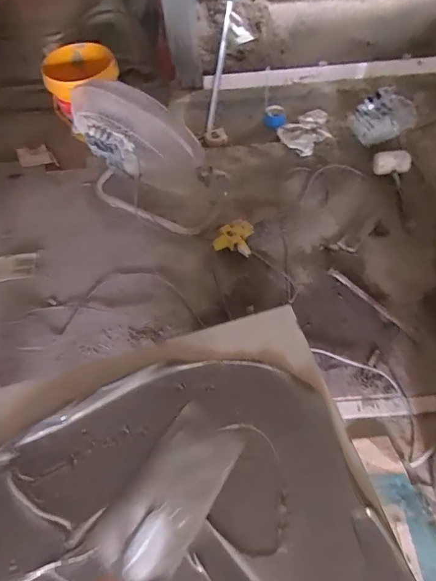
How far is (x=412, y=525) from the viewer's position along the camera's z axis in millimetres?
764

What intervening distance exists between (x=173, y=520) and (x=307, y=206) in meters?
0.972

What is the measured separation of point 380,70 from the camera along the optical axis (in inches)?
63.55

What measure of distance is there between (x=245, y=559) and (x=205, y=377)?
225 millimetres

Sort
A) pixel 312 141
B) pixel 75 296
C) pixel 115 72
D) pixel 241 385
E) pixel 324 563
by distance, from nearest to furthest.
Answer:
1. pixel 324 563
2. pixel 241 385
3. pixel 75 296
4. pixel 115 72
5. pixel 312 141

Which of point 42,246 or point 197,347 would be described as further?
point 42,246

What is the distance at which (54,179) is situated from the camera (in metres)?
1.299

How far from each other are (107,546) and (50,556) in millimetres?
126

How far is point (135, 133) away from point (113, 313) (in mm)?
452

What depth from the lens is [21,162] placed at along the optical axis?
1.292 metres

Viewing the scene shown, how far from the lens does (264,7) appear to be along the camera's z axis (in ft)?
6.252

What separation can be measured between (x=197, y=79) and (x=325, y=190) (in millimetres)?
718

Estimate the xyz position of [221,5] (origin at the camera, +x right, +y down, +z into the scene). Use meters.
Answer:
(0.014, -1.322, 1.779)

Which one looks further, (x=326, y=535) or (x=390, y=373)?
(x=390, y=373)

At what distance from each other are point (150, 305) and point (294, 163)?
71.3cm

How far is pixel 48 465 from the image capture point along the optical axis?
507mm

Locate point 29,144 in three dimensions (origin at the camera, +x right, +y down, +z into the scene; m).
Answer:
(-0.675, -0.523, 1.371)

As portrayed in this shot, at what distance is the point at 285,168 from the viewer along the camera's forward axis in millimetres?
1293

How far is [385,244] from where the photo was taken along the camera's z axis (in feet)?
3.727

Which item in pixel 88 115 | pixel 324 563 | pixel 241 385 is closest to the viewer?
pixel 324 563

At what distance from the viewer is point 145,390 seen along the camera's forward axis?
554mm

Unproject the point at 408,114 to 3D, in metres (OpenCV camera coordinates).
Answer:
(0.634, -0.587, 1.276)

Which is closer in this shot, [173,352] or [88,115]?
[173,352]
